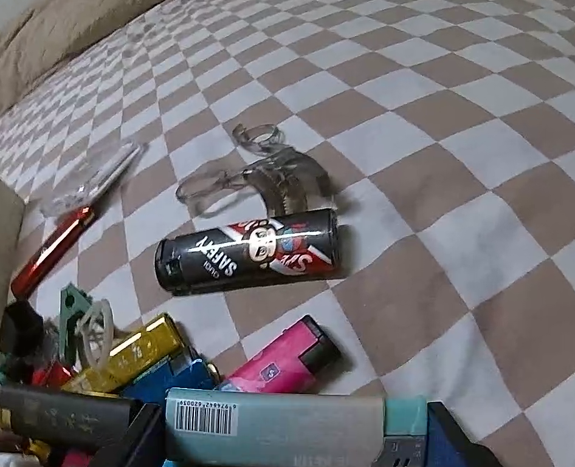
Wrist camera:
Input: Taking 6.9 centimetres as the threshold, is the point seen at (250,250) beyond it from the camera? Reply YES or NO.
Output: YES
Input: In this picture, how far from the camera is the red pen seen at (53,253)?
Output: Close to 21.5 centimetres.
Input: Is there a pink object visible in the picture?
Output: Yes, a pink object is visible.
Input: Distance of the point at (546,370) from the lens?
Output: Its depth is about 8.9 centimetres.
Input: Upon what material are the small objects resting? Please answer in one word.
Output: Cloth
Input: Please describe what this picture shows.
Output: The picture shows an assortment of small colourful objects, including a black cylinder with red and white markings, a pink object and a translucent curved piece, lying on a checkered cloth.
